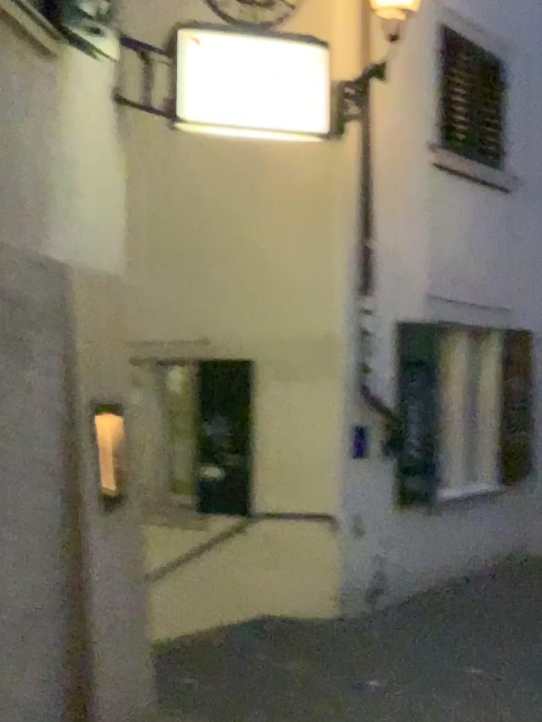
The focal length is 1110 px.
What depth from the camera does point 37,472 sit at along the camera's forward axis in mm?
3715

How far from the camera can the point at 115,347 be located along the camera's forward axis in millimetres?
4671

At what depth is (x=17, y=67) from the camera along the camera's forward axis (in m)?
3.53

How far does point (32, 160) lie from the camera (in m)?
3.61

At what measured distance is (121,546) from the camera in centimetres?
436

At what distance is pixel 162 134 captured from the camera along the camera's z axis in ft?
16.0

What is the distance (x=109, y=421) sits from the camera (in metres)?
4.37

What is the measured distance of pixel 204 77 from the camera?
4.92 meters

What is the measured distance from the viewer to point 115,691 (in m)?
4.22
